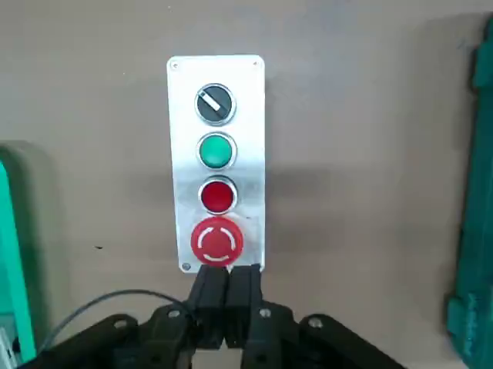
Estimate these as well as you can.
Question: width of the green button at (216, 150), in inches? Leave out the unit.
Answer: 0.9

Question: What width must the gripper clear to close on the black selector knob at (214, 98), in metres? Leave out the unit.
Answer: 0.026

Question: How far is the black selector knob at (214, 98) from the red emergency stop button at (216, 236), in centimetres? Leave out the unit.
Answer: 9.8

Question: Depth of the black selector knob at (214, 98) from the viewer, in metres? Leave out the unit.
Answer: 0.207

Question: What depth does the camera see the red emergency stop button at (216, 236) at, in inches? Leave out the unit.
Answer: 8.5

